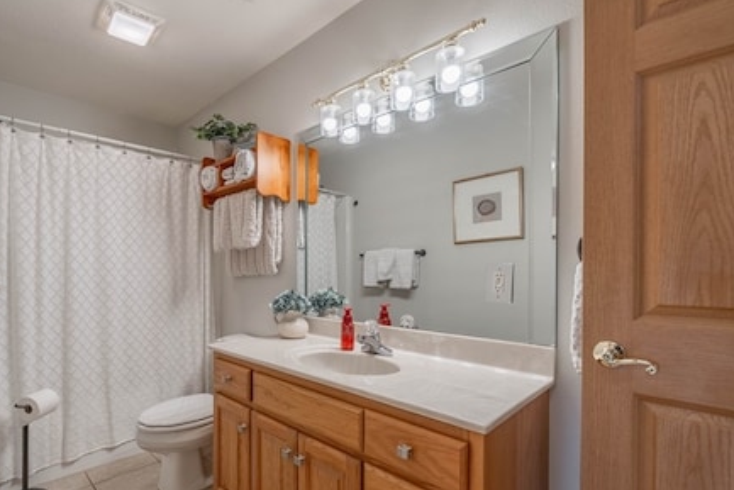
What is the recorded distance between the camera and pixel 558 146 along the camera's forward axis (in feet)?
4.53

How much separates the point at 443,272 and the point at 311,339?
76 cm

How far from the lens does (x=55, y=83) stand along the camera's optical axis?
227 centimetres

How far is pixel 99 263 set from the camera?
80.4 inches

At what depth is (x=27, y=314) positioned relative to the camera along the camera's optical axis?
1736 mm

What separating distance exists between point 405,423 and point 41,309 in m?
2.05

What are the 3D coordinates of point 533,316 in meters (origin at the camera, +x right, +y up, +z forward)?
(0.54, -0.25, 1.40)

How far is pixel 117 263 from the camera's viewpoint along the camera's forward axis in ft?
6.95

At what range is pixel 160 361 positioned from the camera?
2268mm

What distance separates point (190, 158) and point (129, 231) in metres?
0.71

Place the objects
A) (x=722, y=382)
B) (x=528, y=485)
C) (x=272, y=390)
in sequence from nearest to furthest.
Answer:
(x=722, y=382), (x=528, y=485), (x=272, y=390)

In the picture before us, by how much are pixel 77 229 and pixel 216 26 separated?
4.49ft

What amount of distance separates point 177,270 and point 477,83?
2.06m

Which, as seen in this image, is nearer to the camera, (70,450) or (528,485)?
(528,485)

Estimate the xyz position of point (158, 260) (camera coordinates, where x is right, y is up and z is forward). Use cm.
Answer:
(-141, -10, 232)

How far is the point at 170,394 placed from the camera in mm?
2304

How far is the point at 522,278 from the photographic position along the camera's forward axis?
1431 mm

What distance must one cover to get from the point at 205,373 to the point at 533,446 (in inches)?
84.0

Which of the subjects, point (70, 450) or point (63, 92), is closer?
point (70, 450)

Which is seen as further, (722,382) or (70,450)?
(70,450)

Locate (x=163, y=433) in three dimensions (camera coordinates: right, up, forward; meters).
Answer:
(-1.00, -0.92, 1.64)

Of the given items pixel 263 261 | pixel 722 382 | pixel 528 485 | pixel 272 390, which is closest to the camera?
pixel 722 382

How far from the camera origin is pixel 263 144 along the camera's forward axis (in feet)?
6.66
